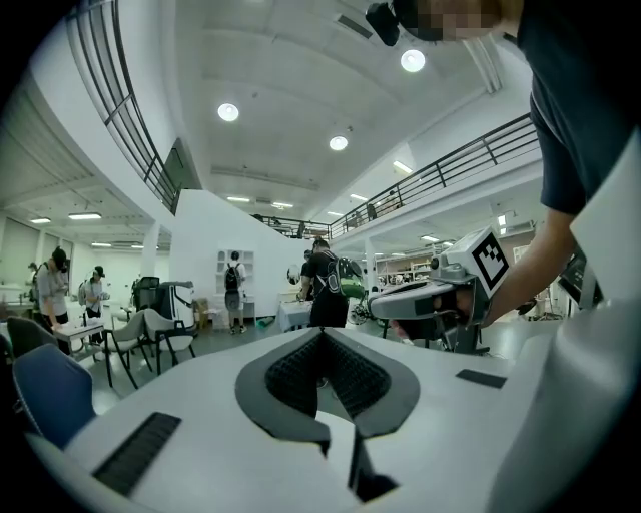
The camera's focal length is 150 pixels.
Between the spot at (232, 180) and the spot at (404, 127), the object deeper in the scene is the spot at (232, 180).
From the spot at (291, 187) to the spot at (287, 156) it is 243 cm.
From the camera's viewpoint, the farther of the spot at (291, 162) and the spot at (365, 188) is the spot at (365, 188).
The camera sees the spot at (276, 143) at a depth of 537 cm.
From the camera's viewpoint, the farther of the spot at (287, 156) and the spot at (291, 187) is the spot at (291, 187).
